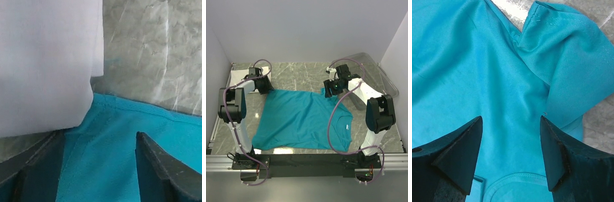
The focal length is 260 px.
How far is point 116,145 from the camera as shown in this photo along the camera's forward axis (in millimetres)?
171

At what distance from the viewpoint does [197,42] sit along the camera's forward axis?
6.75 inches

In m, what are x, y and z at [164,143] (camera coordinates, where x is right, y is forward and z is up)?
(0.046, 0.188, -0.031)

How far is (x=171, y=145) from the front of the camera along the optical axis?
191mm

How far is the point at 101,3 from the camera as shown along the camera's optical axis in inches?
4.72

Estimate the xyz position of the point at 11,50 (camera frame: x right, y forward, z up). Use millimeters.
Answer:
(-38, 110, 21)

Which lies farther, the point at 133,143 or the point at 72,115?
the point at 133,143

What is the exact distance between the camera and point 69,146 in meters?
0.158

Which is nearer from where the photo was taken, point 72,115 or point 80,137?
point 72,115

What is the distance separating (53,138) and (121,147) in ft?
0.195

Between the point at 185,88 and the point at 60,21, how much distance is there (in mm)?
104

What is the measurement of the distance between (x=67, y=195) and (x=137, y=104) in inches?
2.94

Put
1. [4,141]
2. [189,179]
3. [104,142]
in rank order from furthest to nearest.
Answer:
[104,142]
[4,141]
[189,179]

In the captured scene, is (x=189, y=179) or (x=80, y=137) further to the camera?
(x=80, y=137)

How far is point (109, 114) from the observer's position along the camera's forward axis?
0.162 metres

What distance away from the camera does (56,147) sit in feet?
0.430

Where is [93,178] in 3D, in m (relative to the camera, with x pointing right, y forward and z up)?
(-0.005, 0.173, -0.052)

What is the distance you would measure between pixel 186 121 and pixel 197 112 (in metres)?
0.012

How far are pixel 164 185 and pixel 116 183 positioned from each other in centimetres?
11.2

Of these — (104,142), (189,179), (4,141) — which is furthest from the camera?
(104,142)

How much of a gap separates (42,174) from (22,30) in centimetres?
6.0

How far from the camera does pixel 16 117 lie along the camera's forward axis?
4.81 inches

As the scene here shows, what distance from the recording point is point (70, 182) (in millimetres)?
167
